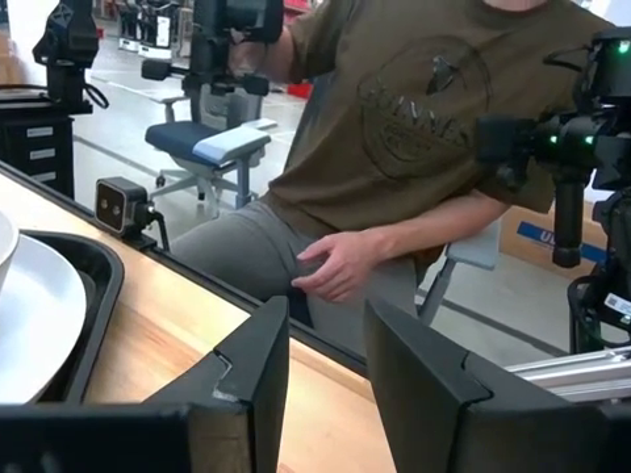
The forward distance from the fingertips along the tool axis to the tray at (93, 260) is 9.3 in.
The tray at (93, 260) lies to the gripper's left.
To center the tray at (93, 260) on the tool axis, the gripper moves 6.9 in to the left and 3.3 in down.
